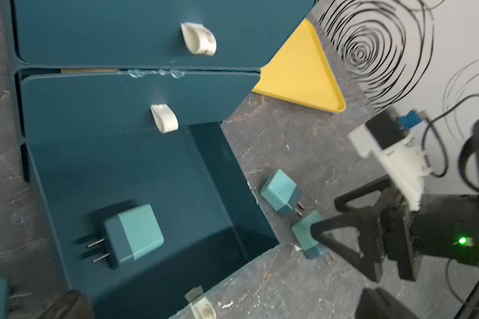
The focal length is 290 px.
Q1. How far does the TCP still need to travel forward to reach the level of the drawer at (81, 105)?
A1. 12.1 cm forward.

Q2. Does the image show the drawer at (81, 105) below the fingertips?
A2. No.

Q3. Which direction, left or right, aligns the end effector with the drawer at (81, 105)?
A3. Easy: left.

